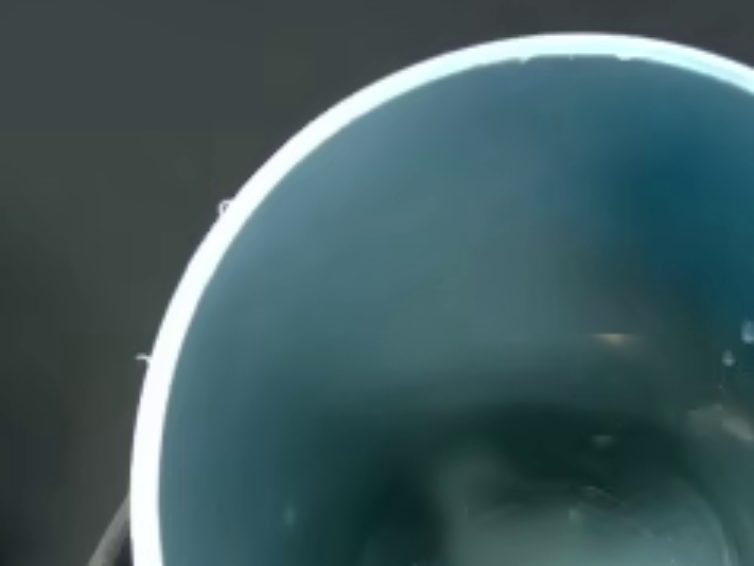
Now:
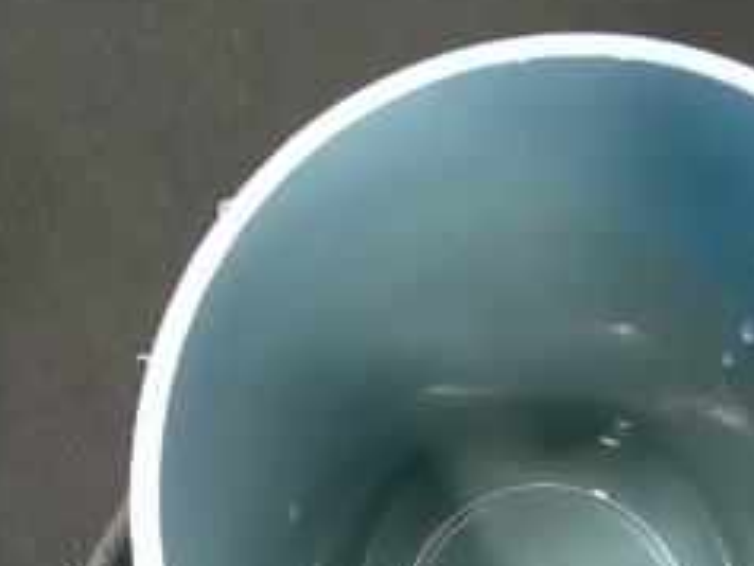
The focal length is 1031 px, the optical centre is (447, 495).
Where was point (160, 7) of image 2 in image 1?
[187, 217]
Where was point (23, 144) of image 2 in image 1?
[99, 308]
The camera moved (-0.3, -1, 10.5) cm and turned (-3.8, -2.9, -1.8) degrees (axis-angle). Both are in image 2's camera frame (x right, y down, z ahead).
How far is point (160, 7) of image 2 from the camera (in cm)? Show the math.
In image 1: (187, 217)
Lens distortion: small
Corrected for the turn = (187, 217) rotated by (3.8, 2.9, 1.8) degrees = (247, 138)
Parallax in y = 138 - 7 = 131 px
Pixels from centre = 138 - 495 = -357 px
Depth = (focal length * move down - pixels from centre * move ahead) / parallax = (1031 * (-1) - (-357) * 10.5) / 131 = (-1031 - (-3748.5)) / 131 = 2717.5 / 131 = 20.7 cm
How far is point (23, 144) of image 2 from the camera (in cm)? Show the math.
In image 1: (99, 308)
Lens distortion: small
Corrected for the turn = (99, 308) rotated by (3.8, 2.9, 1.8) degrees = (159, 230)
Parallax in x = 159 - 23 = 136 px
Pixels from centre = 159 - 447 = -288 px
Depth = (focal length * move right - pixels from centre * move ahead) / parallax = (1031 * (-0.3) - (-288) * 10.5) / 136 = (-309.3 - (-3024)) / 136 = 2714.7 / 136 = 20.0 cm
